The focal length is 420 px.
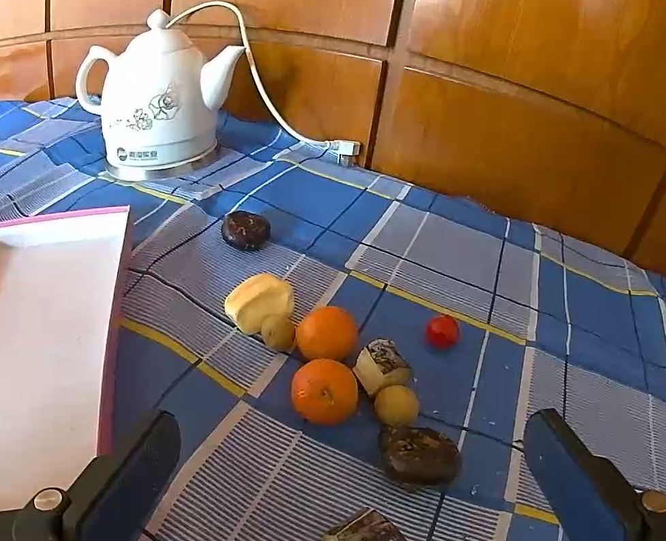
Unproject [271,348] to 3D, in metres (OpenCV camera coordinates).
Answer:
(-0.043, 0.054, 0.284)

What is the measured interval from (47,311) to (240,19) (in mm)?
426

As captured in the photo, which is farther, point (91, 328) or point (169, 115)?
point (169, 115)

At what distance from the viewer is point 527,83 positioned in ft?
1.404

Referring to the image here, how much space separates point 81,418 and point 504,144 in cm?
52.2

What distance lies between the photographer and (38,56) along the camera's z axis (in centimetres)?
69.7

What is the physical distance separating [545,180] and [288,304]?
1.253ft

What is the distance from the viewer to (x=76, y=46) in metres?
0.652

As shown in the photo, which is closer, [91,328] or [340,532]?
[340,532]

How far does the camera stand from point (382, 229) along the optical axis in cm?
43.2

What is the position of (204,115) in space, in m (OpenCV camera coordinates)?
(-0.153, -0.185, 0.459)

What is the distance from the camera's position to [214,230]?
38.6 cm

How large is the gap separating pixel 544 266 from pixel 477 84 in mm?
236

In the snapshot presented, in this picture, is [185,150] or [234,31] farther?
[234,31]

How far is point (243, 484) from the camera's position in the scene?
0.203 m

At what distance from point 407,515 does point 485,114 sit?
45.4cm

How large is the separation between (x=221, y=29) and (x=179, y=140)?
231 millimetres

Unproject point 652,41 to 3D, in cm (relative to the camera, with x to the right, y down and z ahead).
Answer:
(36.9, -27.5, 32.8)

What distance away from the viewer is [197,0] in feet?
1.719

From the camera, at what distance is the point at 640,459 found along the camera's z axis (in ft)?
0.772

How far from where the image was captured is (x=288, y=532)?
0.610ft

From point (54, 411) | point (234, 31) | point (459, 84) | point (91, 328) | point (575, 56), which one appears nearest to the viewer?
point (54, 411)

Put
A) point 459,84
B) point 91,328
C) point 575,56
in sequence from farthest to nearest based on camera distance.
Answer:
point 459,84
point 575,56
point 91,328
